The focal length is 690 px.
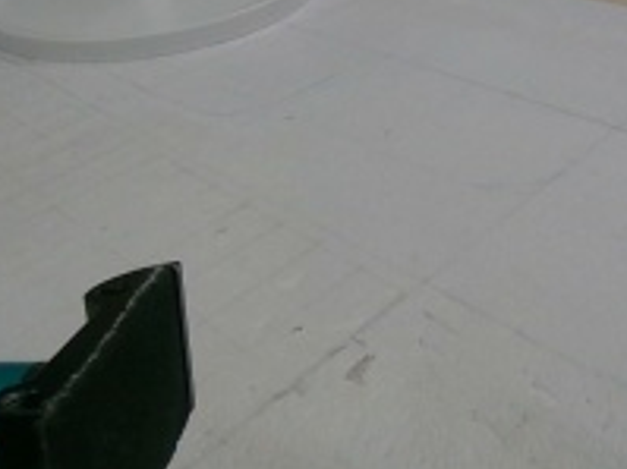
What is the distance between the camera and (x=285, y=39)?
38.9cm

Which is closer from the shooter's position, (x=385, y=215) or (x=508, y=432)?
(x=508, y=432)

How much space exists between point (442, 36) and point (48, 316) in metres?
0.25

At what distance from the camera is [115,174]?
286 millimetres

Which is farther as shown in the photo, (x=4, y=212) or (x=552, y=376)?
(x=4, y=212)

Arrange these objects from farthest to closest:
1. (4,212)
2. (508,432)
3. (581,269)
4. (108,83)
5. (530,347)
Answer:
(108,83) → (4,212) → (581,269) → (530,347) → (508,432)

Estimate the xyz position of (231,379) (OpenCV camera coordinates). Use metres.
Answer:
(-0.022, 0.040, 0.188)

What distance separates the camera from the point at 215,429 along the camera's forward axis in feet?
0.57

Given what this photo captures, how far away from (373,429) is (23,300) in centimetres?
12.6

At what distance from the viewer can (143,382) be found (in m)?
0.09

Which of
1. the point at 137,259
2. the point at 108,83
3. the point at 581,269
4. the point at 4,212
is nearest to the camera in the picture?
the point at 581,269

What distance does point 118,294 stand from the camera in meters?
0.09

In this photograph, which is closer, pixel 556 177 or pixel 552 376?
pixel 552 376

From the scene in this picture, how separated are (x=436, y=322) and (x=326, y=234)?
0.06 m

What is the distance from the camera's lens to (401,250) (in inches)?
8.87

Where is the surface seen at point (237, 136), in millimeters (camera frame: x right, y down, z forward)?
(-32, -42, 302)

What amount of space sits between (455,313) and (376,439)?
0.05m

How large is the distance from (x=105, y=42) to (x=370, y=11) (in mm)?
150

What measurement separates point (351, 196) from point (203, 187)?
59 mm

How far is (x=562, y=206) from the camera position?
235mm

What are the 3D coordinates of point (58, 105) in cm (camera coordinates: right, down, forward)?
(-12.2, -6.2, 34.6)

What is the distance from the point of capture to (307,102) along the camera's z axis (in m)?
0.32

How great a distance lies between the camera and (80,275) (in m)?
0.23
